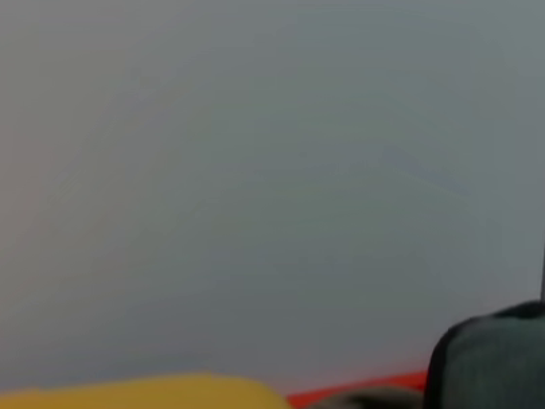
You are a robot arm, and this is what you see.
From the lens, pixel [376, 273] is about 48 cm away.
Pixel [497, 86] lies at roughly 47 cm from the camera.
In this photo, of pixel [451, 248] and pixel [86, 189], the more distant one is pixel [451, 248].
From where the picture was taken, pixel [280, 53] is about 43 cm away.
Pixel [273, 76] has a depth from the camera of 43 cm.
